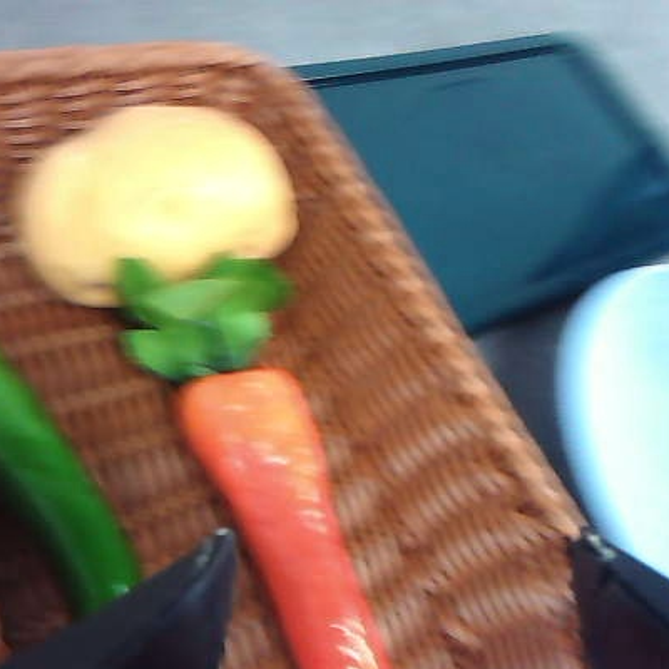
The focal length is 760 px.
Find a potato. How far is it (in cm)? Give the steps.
Position in the image: (161, 191)
Opposite edges: (19, 237), (279, 157)
Size in pixels = sqrt((279 - 19)^2 + (237 - 157)^2) = 272 px
True size: about 9.0 cm
Depth = focal length * true size / size in pixels = 760 * 9.0 / 272 = 25.1 cm
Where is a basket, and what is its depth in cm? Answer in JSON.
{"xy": [427, 454], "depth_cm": 27.3}
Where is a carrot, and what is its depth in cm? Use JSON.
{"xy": [290, 542], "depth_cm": 23.6}
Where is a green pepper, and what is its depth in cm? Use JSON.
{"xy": [10, 442], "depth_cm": 22.0}
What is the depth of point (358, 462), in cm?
28.9
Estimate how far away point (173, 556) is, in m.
0.250
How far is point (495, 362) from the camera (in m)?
0.349
